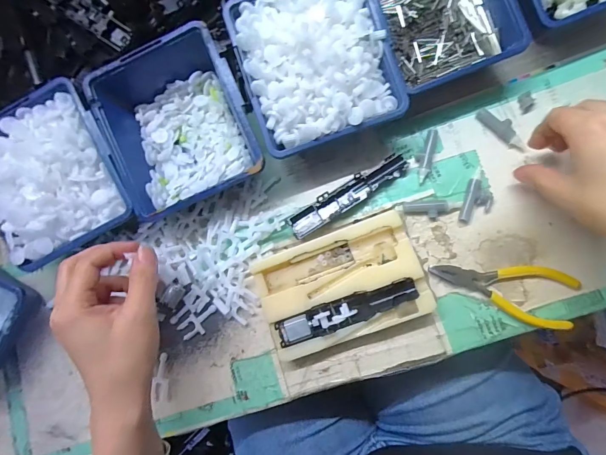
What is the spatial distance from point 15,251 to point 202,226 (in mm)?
160

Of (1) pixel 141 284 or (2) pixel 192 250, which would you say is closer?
(1) pixel 141 284

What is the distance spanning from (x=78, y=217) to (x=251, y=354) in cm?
19.7

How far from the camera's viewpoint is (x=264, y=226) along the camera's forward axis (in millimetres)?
315

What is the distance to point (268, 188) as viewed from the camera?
0.324 meters

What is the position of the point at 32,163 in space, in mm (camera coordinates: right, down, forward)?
(-233, -55, 289)

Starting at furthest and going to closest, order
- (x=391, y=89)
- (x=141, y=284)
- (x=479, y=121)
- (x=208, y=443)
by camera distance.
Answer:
(x=208, y=443) > (x=479, y=121) > (x=391, y=89) > (x=141, y=284)

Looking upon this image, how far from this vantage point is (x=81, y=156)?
29.3cm

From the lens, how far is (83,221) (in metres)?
0.298

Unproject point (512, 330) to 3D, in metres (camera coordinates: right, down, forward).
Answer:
(0.175, 0.086, 0.279)

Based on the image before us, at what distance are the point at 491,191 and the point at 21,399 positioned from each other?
49.6 centimetres

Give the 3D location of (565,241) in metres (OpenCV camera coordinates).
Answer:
(0.221, 0.012, 0.282)

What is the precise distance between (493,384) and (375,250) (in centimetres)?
19.1

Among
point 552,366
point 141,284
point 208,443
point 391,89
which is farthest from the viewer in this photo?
point 552,366

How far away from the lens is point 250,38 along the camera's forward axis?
274 millimetres

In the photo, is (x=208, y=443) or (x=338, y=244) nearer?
(x=338, y=244)

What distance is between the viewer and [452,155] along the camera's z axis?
1.001ft

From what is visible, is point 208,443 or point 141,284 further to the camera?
point 208,443

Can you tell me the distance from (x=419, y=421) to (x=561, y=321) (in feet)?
0.553

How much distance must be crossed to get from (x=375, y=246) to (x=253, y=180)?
13.1cm

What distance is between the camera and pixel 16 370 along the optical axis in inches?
13.73

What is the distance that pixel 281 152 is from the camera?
0.914 ft

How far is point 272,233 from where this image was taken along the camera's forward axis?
1.042ft
